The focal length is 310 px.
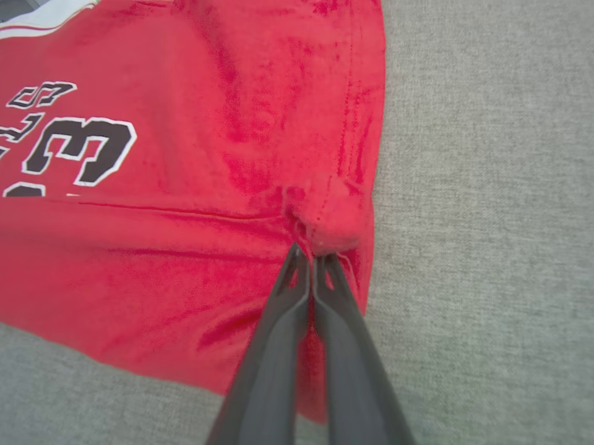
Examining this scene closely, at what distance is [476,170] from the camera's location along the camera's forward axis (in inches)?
4.82

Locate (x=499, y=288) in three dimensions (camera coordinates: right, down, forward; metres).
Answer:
(0.070, 0.023, 0.103)

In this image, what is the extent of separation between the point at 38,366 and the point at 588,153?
25.2 centimetres

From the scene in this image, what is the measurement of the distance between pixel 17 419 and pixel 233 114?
17.2 cm

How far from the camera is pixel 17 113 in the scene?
0.216 meters

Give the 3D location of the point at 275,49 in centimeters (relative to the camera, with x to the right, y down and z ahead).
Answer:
(-1.2, -9.5, 16.4)

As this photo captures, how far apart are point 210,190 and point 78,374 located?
3.82 inches

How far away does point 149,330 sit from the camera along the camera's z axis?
122 millimetres

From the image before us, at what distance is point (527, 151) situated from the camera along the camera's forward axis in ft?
0.398

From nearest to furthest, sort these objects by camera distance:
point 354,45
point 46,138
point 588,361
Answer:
point 588,361 < point 354,45 < point 46,138

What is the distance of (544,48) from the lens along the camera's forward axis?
0.143m

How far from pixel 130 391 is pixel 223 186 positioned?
92 mm

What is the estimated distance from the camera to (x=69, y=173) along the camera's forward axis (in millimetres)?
169

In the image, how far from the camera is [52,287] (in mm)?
142

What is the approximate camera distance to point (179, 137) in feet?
0.506

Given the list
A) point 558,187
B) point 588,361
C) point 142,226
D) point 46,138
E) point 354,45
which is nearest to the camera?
point 588,361

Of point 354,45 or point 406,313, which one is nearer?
point 406,313

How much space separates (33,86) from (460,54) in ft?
0.970

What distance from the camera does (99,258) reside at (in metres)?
0.142

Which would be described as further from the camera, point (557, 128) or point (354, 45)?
point (354, 45)

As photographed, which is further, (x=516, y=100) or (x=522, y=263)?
(x=516, y=100)

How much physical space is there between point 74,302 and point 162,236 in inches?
2.02

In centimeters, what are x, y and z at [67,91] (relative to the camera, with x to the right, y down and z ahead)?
(-15.9, -9.1, 20.7)
